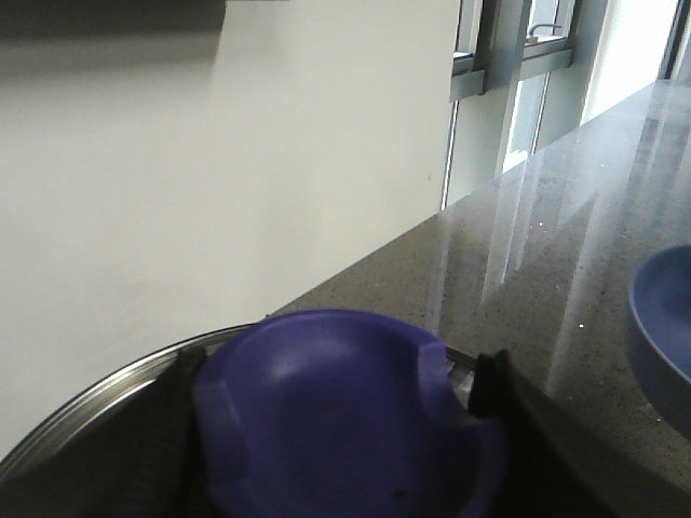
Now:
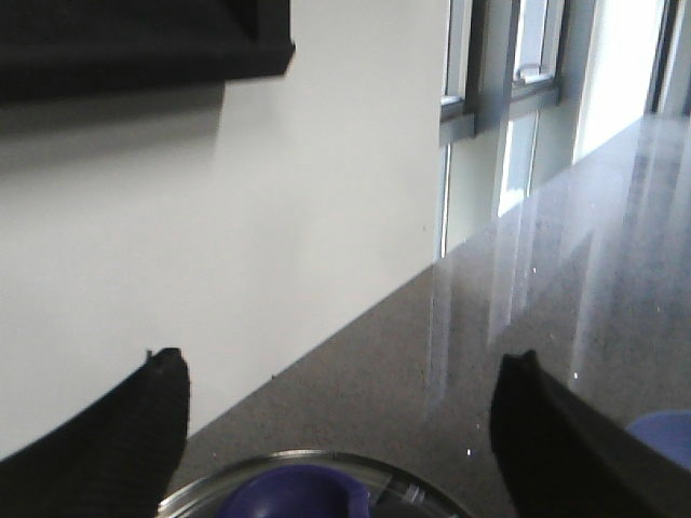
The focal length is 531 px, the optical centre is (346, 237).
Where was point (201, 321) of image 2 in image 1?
[199, 254]
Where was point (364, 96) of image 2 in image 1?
[372, 31]
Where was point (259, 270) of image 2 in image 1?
[260, 206]
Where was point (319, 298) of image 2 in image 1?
[319, 241]
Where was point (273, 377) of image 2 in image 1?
[272, 317]
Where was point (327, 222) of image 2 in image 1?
[330, 163]
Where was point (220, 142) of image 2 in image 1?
[221, 67]
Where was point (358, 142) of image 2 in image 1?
[365, 81]
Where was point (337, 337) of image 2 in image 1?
[337, 281]
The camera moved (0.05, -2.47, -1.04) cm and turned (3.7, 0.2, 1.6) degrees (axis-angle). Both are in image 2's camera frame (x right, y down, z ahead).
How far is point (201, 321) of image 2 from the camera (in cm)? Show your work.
Same point in image 1: (199, 254)
Lens distortion: small
Corrected for the turn = (199, 254) rotated by (-3.7, -0.2, -1.6) degrees = (197, 293)
Disparity in y = 293 - 321 = -28 px
Pixels from centre = 293 - 237 = 56 px
Depth = (focal length * move down - pixels from centre * move ahead) / disparity = (531 * (-2.47) - 56 * (-1.04)) / (-28) = (-1311.57 - (-58.24)) / (-28) = -1253.33 / (-28) = 44.8 cm
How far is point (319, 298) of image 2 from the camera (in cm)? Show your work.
Same point in image 1: (319, 241)
Lens distortion: small
Corrected for the turn = (319, 241) rotated by (-3.7, -0.2, -1.6) degrees = (318, 276)
Disparity in y = 276 - 298 = -22 px
Pixels from centre = 276 - 237 = 39 px
Depth = (focal length * move down - pixels from centre * move ahead) / disparity = (531 * (-2.47) - 39 * (-1.04)) / (-22) = (-1311.57 - (-40.56)) / (-22) = -1271.01 / (-22) = 57.8 cm
